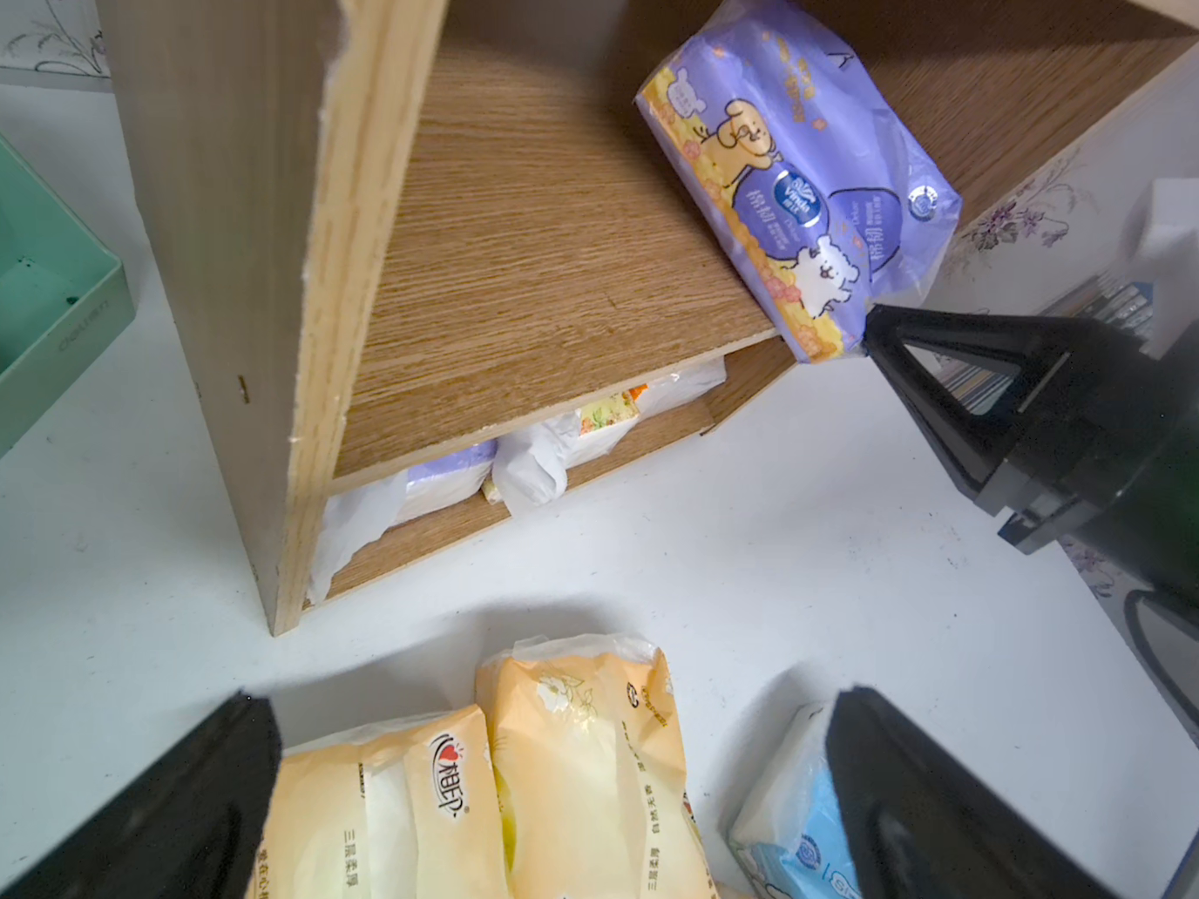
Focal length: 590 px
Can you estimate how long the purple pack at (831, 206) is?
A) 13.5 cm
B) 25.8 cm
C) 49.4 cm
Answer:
A)
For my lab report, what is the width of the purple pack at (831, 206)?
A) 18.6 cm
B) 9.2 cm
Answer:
B)
